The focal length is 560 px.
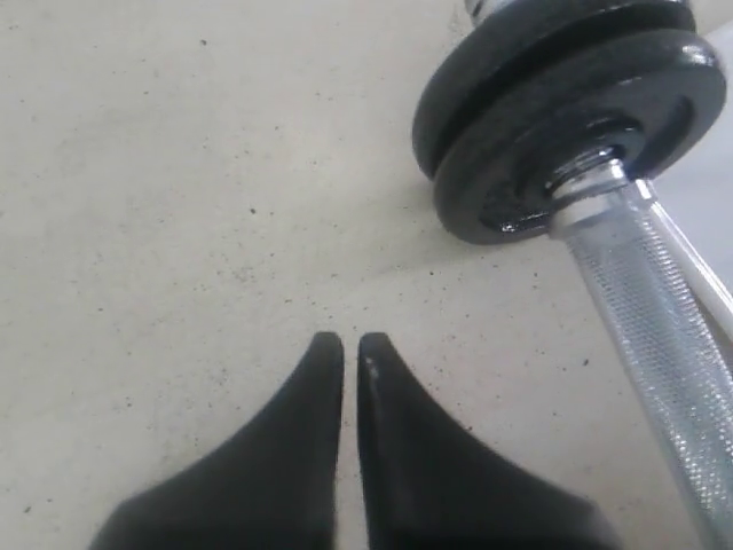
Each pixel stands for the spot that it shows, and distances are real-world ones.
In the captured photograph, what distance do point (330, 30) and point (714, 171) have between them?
0.168 metres

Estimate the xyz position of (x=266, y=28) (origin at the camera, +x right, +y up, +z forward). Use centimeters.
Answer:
(-3.8, 8.5, 21.8)

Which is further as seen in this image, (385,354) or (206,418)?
(206,418)

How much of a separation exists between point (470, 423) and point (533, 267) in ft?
0.204

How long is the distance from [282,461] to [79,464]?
0.386 ft

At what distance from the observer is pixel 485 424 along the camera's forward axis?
188mm

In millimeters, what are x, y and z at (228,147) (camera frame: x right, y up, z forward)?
(-48, 36, 201)

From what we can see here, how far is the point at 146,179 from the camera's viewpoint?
19.2 cm

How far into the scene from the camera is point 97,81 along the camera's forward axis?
201 millimetres

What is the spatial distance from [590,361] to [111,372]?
16.0cm

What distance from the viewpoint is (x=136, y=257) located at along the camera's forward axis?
0.603 feet

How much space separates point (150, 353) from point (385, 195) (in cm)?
9.5

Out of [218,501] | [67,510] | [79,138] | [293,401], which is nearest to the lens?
[218,501]

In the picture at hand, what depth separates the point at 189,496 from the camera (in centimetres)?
6.5

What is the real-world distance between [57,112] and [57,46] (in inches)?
1.06

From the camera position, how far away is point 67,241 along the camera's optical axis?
7.16 inches

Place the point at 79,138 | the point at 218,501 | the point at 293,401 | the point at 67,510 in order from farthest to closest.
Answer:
the point at 79,138, the point at 67,510, the point at 293,401, the point at 218,501

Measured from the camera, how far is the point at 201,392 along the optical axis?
17.4 cm

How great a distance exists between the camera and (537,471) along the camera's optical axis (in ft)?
0.613

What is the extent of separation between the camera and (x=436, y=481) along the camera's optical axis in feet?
0.230

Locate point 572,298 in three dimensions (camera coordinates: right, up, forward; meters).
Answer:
(0.077, -0.018, 0.209)

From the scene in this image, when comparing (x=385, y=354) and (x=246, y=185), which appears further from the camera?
(x=246, y=185)

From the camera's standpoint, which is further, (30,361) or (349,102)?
(349,102)
